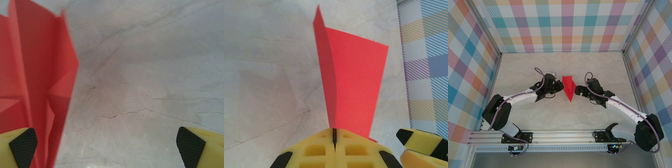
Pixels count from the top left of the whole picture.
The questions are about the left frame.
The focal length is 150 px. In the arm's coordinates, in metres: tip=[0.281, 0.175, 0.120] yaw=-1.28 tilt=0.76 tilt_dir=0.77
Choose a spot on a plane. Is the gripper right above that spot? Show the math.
Plane: pixel (32, 75)
Going straight down, the gripper lands at: (140, 120)
Gap right in the image ≈ -0.091 m
Gap up in the image ≈ 0.051 m
Image right, in the arm's axes = (cos(yaw), sin(yaw)) = (cos(-1.28), sin(-1.28)) = (0.287, -0.958)
Image up, in the arm's axes = (-sin(yaw), cos(yaw)) = (0.958, 0.287)
Move = gap right × image right + gap up × image up = -0.091 × (0.287, -0.958) + 0.051 × (0.958, 0.287) = (0.023, 0.102) m
New position = tip + move = (0.281, 0.175) + (0.023, 0.102) = (0.304, 0.277) m
Length of the move = √(0.023² + 0.102²) = 0.105 m
Lined up (within 0.02 m)? 0.105 ≥ 0.02, so no
